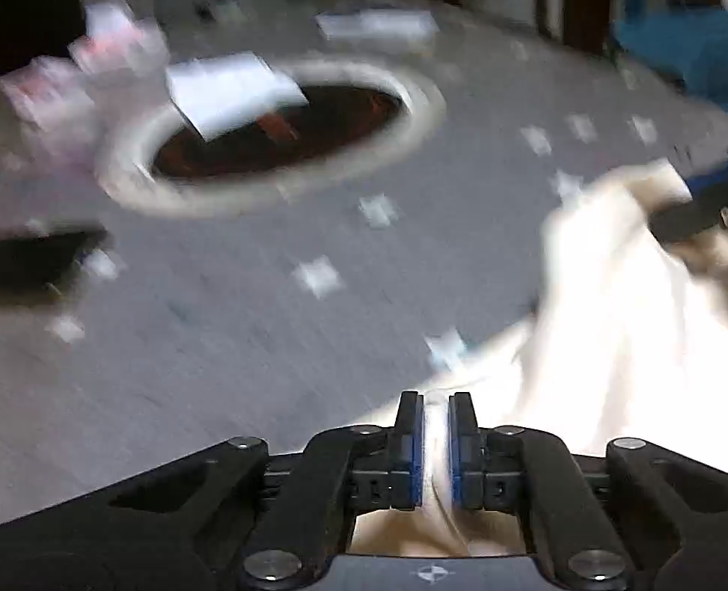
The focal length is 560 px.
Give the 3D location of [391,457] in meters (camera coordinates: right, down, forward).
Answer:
(0.005, 0.031, 0.104)

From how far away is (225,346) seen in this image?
0.860 feet

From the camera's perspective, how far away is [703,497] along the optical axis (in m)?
0.069

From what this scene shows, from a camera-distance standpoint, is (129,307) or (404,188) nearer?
(129,307)

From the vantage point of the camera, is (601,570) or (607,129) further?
(607,129)

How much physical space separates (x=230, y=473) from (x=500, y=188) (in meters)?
0.292

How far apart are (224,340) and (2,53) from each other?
4.833 metres

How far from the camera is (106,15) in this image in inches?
27.49

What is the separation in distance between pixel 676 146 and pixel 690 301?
21.3cm

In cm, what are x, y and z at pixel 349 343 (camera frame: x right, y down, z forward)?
(-0.7, 2.2, 25.4)

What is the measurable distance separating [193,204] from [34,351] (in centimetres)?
15.5

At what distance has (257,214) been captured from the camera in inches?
13.94

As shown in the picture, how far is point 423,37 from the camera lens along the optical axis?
25.33 inches

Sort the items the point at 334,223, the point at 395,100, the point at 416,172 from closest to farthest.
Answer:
1. the point at 334,223
2. the point at 416,172
3. the point at 395,100

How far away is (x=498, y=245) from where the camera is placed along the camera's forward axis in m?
0.296

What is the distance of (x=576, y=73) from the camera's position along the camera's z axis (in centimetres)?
50.0

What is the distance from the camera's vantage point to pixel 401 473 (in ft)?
0.325

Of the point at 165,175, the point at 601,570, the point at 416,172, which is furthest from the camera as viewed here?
the point at 165,175

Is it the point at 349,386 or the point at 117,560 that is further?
the point at 349,386

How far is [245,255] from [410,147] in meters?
0.158

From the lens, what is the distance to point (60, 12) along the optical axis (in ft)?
11.989

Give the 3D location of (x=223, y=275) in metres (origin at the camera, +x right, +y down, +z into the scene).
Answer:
(-0.079, -0.011, 0.307)

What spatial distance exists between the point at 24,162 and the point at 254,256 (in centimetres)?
39.1
